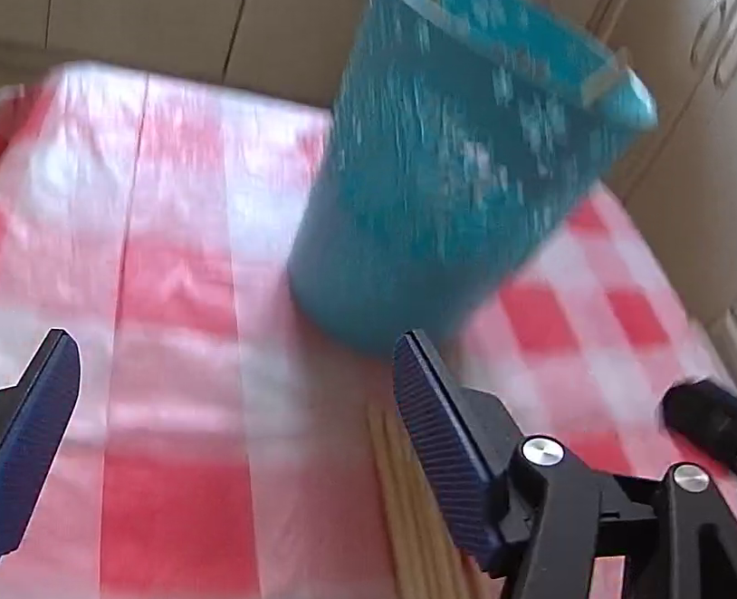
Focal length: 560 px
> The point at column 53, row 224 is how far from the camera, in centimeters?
23.3 cm
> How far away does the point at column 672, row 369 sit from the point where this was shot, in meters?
0.371 m
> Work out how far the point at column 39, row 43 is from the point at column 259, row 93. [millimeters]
473 mm
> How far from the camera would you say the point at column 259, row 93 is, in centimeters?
107.9 cm
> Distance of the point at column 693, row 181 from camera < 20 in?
no
